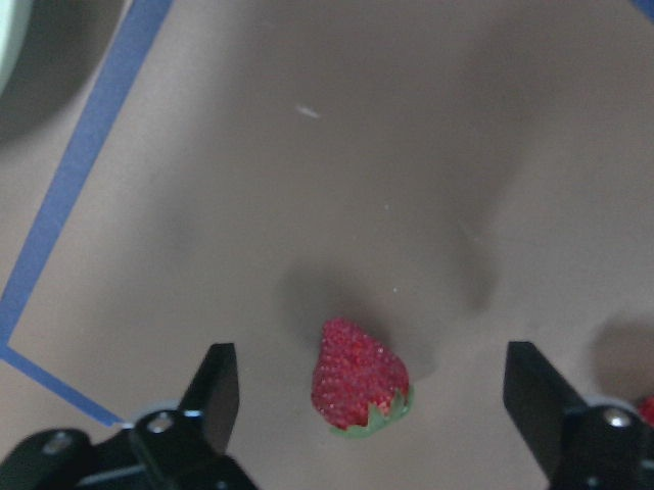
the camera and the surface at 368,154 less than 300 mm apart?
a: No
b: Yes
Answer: b
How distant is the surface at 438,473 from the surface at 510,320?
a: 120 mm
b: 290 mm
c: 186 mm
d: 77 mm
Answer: d
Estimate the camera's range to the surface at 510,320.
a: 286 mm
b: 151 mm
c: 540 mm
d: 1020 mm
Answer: b
